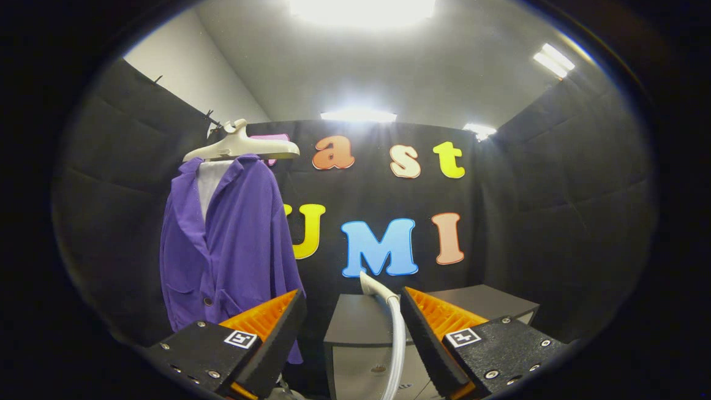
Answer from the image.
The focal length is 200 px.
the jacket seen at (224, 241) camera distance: 334 mm
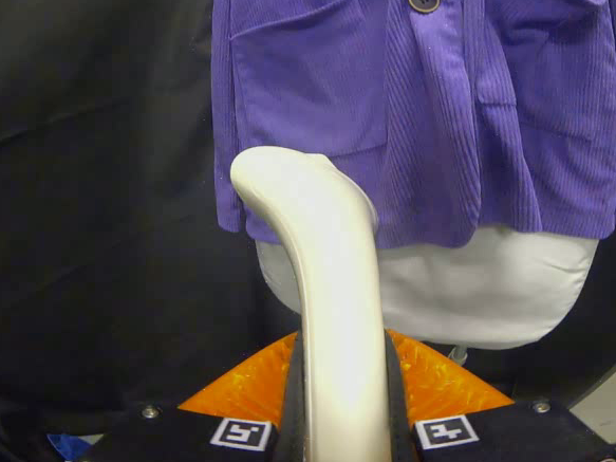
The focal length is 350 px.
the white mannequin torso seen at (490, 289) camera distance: 245 mm
